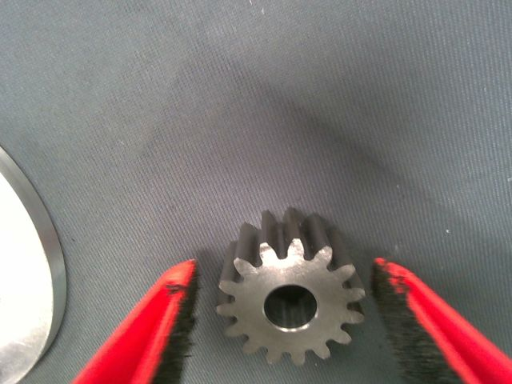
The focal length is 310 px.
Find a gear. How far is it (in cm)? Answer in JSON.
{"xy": [306, 279], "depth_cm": 8.1}
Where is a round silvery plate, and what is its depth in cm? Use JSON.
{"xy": [33, 272], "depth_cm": 10.2}
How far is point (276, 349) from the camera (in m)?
0.088
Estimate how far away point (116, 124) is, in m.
0.093
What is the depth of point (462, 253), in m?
0.103
